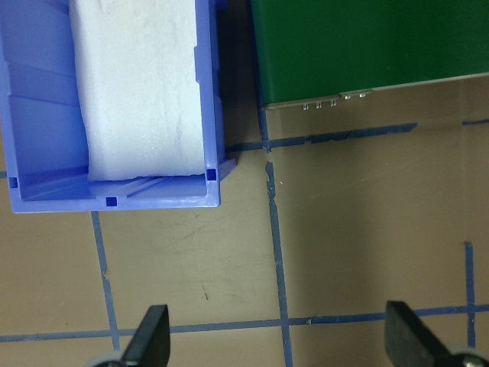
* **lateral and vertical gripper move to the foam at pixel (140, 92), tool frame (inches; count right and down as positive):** [-5, -5]
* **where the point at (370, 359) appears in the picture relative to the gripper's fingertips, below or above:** below
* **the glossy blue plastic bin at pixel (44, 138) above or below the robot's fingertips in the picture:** above
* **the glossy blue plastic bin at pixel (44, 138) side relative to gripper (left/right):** left
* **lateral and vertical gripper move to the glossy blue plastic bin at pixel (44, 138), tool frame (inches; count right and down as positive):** [-9, -3]
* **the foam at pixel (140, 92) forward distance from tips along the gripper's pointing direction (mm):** 264
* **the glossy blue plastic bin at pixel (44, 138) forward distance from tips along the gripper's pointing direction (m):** 0.21
